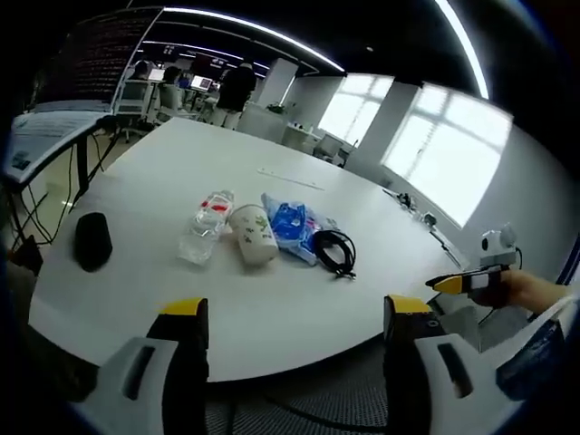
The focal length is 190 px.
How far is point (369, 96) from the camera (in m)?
3.228
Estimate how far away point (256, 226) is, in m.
0.285
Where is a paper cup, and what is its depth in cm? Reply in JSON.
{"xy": [253, 246], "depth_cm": 27.1}
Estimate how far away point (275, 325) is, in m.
0.218
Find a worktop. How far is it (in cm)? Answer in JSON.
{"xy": [136, 271], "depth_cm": 17.6}
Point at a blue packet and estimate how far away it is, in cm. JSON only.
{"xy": [292, 227], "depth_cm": 38.3}
